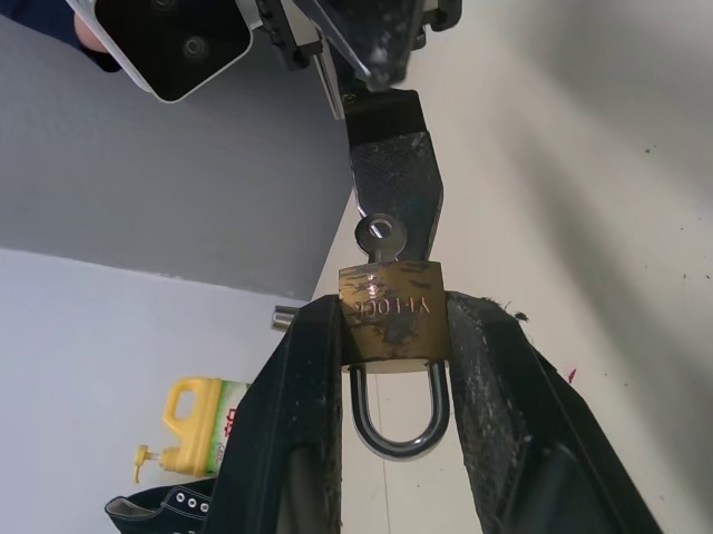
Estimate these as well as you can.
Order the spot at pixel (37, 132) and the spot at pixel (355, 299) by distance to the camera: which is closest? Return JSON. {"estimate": "spot at pixel (355, 299)"}
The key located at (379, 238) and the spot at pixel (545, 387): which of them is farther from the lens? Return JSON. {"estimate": "key located at (379, 238)"}
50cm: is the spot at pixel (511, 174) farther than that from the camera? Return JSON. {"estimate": false}
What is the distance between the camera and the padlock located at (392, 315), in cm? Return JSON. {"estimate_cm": 9.3}
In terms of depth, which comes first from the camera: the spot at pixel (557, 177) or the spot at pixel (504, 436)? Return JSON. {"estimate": "spot at pixel (504, 436)"}
